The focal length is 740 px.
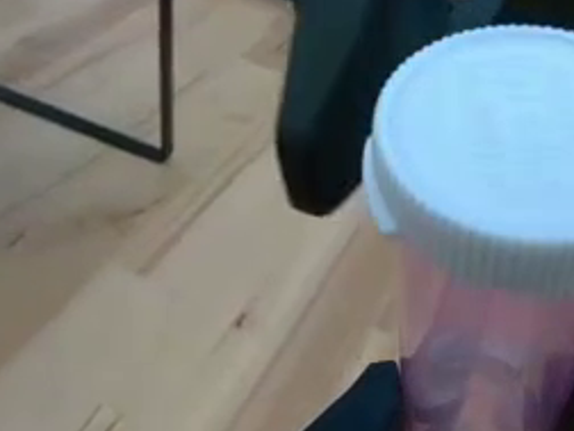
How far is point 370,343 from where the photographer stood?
0.358 m

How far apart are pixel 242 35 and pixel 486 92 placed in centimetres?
52.0

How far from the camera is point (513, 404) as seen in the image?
80mm

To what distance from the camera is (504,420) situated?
84mm

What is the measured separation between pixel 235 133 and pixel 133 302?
0.497 ft

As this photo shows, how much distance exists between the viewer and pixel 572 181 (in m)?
0.058

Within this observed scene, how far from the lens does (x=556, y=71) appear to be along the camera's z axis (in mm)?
67

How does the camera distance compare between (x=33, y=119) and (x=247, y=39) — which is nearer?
(x=33, y=119)

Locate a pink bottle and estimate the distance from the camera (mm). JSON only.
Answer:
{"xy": [502, 240], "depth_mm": 57}

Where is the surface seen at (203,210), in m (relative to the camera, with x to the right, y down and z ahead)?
(-0.044, -0.002, 0.417)

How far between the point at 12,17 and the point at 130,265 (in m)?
0.252

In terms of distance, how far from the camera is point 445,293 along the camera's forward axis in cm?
6.7

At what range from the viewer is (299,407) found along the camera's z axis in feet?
1.070

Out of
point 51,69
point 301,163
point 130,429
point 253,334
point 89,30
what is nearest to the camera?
point 301,163

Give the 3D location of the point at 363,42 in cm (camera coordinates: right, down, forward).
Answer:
(1.0, -2.2, 9.3)

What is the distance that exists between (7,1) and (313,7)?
51.6 centimetres

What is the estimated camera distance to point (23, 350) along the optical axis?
33.5cm

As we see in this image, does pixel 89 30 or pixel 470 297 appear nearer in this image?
pixel 470 297
